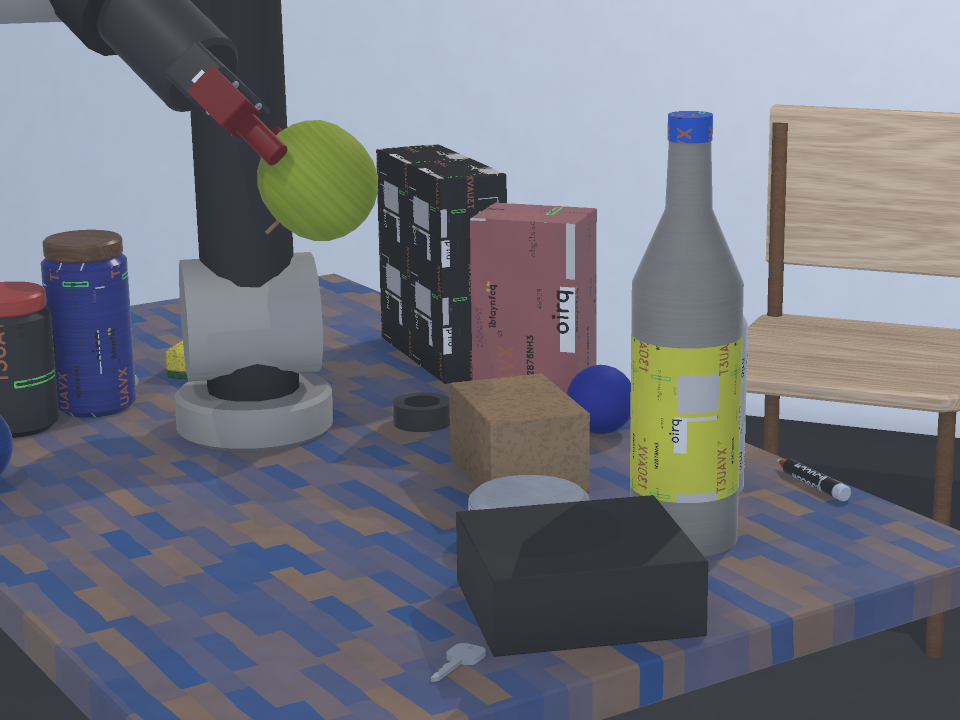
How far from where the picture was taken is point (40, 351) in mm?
1591

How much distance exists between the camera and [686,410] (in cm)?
130.1

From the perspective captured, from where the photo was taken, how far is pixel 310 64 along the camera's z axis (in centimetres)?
468.2

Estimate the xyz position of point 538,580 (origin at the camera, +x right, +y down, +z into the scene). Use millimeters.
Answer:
(36, 134, 1173)

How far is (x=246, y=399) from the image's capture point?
157.1 cm

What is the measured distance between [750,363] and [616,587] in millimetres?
2142

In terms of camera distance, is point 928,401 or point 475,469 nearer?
point 475,469

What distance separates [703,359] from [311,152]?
13.05 inches

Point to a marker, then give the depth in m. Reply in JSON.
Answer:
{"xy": [816, 479], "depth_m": 1.450}

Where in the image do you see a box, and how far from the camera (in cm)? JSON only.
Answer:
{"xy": [533, 291], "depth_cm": 161.0}

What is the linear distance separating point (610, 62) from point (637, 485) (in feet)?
10.343

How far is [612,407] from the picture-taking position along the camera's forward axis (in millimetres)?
1559

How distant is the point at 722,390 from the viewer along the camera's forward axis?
4.278 feet

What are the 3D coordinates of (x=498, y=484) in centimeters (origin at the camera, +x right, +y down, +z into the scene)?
(1.3, 8.9, 137.5)

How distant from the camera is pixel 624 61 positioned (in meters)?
4.378

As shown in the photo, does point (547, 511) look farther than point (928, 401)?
No

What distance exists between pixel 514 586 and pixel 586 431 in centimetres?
28.9

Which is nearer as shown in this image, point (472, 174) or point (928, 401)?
point (472, 174)

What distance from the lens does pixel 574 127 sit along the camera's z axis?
4.467m
